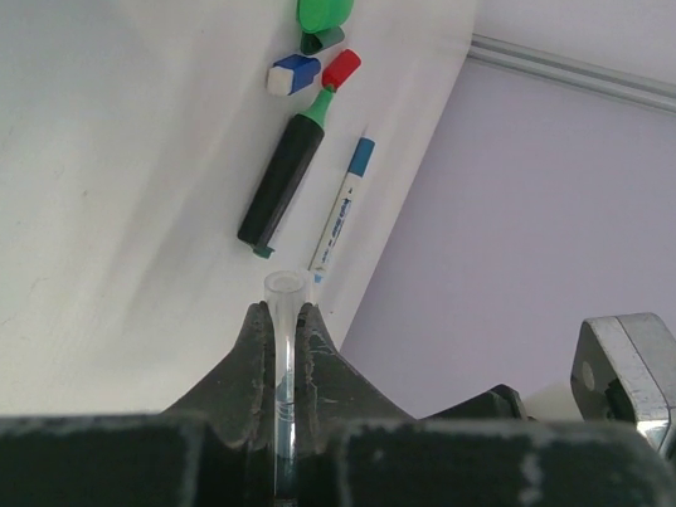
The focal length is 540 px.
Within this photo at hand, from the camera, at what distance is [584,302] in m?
0.769

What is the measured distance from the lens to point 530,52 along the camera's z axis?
0.822m

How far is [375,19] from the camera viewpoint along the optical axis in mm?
358

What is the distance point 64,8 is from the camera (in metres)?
0.129

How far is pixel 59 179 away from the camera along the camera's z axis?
0.148 metres

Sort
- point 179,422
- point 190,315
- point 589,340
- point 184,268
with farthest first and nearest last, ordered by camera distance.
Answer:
1. point 190,315
2. point 184,268
3. point 589,340
4. point 179,422

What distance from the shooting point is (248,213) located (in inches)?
11.03

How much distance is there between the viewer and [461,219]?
2.670 ft

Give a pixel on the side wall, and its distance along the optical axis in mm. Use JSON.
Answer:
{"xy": [575, 200], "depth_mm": 797}

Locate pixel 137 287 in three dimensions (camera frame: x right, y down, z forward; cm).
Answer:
(-8.0, 1.4, 20.9)

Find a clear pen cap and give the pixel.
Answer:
(286, 286)

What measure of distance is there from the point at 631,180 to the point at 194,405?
843 mm

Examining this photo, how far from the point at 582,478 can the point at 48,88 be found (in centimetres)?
14.5

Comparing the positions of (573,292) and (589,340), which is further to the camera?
(573,292)

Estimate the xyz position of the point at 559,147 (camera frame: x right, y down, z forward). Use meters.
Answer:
(0.321, -0.155, 0.816)

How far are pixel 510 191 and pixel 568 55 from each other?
21.1 cm

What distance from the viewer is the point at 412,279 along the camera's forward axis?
80.5cm

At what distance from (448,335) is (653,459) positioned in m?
0.768

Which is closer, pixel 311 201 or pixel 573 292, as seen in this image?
pixel 311 201
